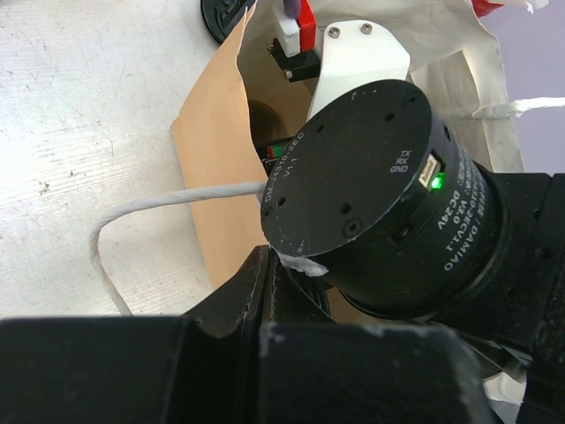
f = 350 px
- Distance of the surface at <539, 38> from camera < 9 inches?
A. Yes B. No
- B.
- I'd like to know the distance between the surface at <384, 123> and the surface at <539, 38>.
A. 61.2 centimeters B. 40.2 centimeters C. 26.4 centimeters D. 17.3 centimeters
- A.
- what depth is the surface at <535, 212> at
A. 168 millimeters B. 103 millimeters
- B.
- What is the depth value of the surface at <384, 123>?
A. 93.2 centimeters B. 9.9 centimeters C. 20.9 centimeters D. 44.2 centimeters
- B.
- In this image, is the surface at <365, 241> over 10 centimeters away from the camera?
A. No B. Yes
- A.
